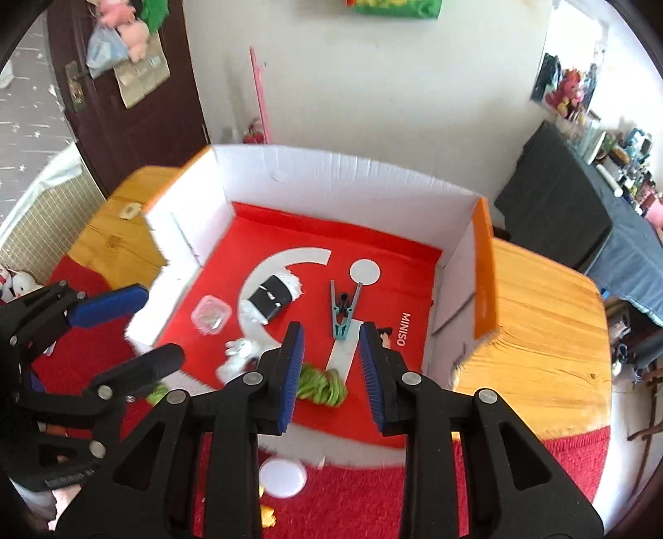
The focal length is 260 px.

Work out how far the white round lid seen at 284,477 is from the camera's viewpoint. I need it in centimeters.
15.1 cm.
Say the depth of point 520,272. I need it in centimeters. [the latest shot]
28.3 cm.
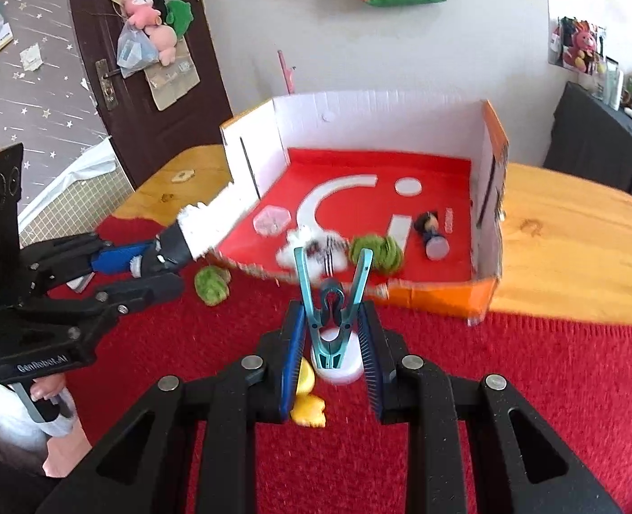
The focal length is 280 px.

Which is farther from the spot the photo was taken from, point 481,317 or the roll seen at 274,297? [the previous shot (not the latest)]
The roll seen at 274,297.
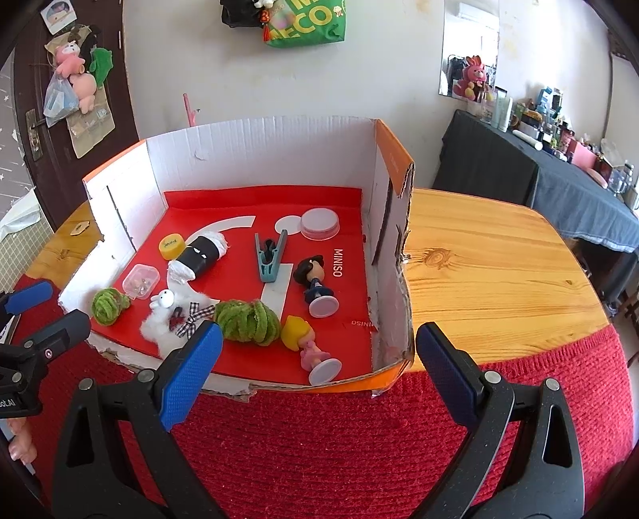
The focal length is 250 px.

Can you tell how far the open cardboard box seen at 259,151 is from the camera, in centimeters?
24.5 cm.
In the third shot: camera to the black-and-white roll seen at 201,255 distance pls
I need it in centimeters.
20.2 cm.
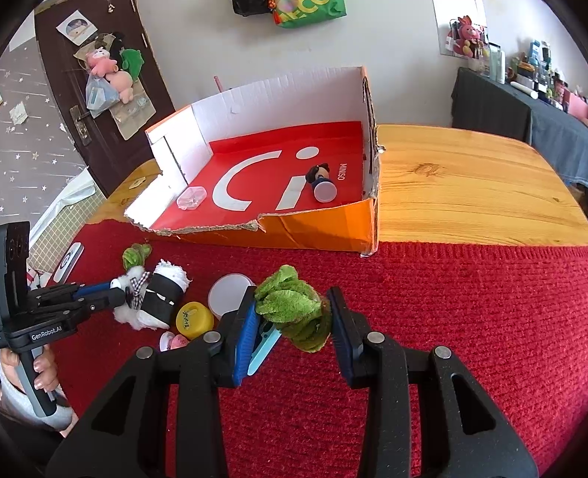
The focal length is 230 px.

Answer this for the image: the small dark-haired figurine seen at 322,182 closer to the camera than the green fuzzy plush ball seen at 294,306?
No.
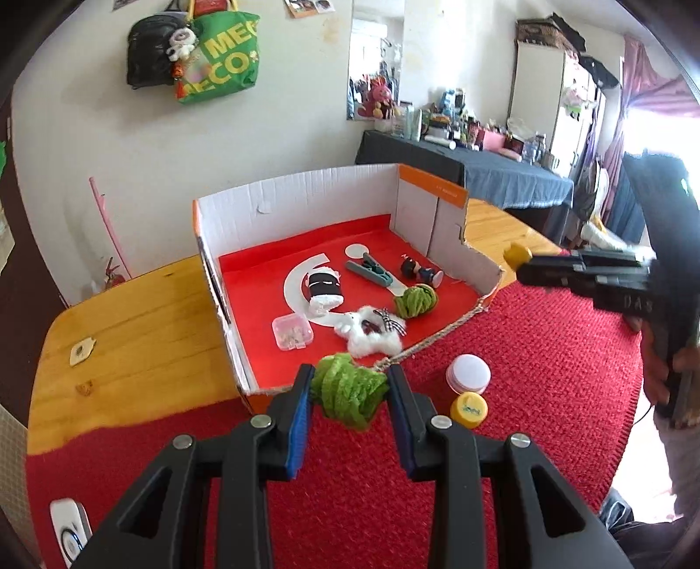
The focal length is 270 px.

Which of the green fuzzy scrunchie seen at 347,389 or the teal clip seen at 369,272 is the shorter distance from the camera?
The green fuzzy scrunchie.
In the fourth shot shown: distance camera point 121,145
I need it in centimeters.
102.6 cm.
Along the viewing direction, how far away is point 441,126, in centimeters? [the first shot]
95.1 cm.
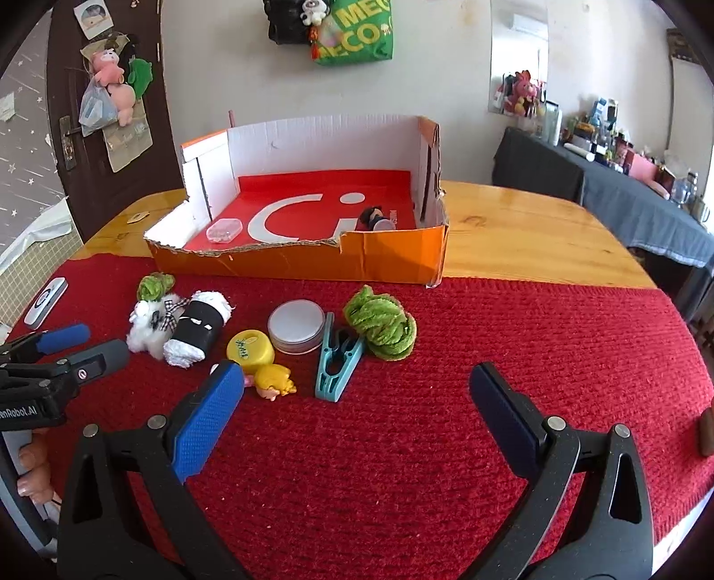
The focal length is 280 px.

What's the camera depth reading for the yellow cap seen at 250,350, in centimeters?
15.6 cm.
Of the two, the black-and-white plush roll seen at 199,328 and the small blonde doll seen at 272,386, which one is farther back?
The black-and-white plush roll.
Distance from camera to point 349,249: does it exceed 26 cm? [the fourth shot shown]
No.
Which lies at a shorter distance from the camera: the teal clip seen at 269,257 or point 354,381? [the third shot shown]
Point 354,381.
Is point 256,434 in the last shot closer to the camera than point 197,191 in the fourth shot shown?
Yes.
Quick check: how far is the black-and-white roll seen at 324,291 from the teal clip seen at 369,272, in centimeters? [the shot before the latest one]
7.0 cm.
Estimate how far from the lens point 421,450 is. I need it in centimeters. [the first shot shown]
4.8 cm.
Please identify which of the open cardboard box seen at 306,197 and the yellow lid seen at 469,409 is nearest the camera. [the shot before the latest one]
The yellow lid.
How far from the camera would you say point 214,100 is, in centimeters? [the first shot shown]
121.7 cm.
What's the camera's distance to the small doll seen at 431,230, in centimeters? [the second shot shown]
23.2 cm.
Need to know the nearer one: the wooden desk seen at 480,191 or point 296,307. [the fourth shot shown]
Point 296,307.
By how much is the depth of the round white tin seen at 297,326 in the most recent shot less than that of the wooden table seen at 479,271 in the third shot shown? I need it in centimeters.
4.4 cm.
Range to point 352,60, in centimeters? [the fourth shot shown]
87.0 cm.
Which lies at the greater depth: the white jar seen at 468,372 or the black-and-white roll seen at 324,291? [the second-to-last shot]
The black-and-white roll.
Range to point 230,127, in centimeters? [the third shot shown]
22.9 cm.
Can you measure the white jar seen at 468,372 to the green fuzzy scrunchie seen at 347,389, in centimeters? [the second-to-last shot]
15.8 cm.
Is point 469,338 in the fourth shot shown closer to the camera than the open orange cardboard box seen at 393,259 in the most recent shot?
Yes.
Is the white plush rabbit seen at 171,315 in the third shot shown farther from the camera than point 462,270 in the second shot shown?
No.
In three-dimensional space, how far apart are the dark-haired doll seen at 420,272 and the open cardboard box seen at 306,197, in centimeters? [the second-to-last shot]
16.9 cm.
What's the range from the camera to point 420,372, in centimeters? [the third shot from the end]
6.2 cm.
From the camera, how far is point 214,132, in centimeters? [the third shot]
23.2 cm.
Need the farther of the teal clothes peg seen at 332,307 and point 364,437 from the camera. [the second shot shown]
Point 364,437.
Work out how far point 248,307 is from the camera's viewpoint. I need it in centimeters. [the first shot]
22.9 cm.
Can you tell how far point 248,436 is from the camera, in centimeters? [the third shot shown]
11.5 cm.
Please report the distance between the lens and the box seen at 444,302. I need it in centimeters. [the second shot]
17.3 cm.
